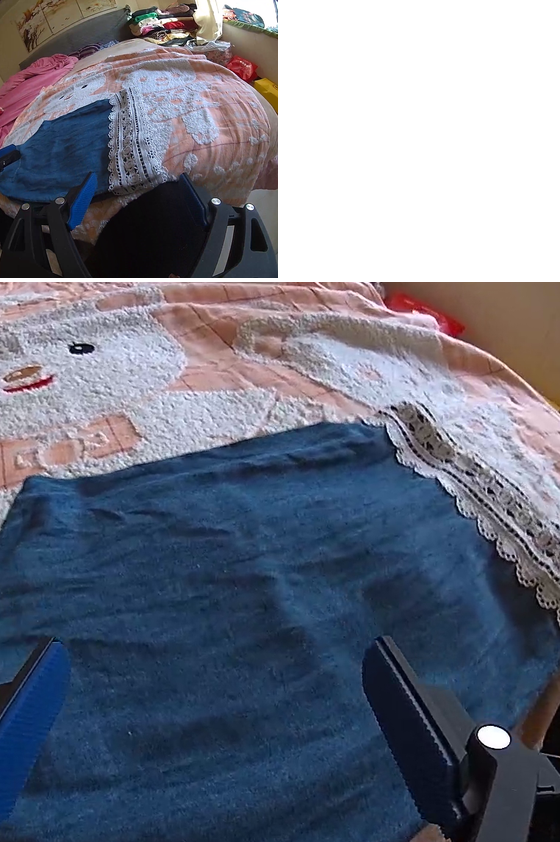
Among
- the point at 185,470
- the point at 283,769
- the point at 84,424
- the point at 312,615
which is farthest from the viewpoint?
the point at 84,424

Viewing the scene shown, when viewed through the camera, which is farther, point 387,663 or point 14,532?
point 14,532

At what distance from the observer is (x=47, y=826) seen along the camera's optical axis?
0.412 feet

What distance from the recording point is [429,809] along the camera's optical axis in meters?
0.073

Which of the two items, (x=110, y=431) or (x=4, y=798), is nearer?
(x=4, y=798)

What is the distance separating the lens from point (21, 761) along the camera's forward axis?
0.075 m

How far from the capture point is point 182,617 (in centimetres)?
18.8

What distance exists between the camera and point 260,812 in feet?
0.505

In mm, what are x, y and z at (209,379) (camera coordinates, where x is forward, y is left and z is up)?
(347, 56, 150)

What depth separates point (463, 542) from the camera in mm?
247

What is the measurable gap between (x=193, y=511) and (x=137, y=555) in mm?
38

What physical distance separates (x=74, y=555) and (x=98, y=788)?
4.04 inches

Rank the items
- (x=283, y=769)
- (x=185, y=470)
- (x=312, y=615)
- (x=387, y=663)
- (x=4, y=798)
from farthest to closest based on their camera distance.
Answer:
(x=185, y=470), (x=312, y=615), (x=283, y=769), (x=387, y=663), (x=4, y=798)

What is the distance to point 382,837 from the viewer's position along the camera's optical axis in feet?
0.525

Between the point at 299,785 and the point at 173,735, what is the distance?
0.053 meters

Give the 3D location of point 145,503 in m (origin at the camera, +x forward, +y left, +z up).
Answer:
(0.216, 0.066, 0.029)

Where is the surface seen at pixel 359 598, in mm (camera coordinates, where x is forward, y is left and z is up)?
(215, -38, -18)

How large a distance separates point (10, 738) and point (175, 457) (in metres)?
0.198

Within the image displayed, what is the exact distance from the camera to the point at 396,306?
147.9 cm

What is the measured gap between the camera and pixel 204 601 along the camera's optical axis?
19.4 cm

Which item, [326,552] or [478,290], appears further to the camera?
[478,290]

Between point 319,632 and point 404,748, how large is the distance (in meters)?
0.112

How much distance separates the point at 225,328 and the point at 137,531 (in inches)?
11.44
